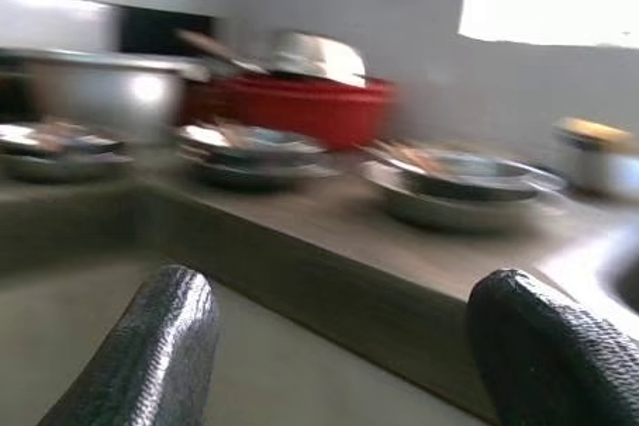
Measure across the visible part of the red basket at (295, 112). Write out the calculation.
Physical span ≈ 24.5 cm
Edges: (233, 112), (385, 114)
Span in the image = √((385 - 233)² + (114 - 112)²) = 152 px
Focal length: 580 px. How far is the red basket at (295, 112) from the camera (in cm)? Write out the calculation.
Depth = focal length × physical span / span in the image = 580 × 24.5 / 152 = 93.5 cm
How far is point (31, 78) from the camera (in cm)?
82.6
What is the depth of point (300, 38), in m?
0.89
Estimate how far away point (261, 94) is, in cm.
88.1
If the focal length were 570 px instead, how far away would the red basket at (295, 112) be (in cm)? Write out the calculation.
Depth = focal length × physical span / span in the image = 570 × 24.5 / 152 = 91.9 cm
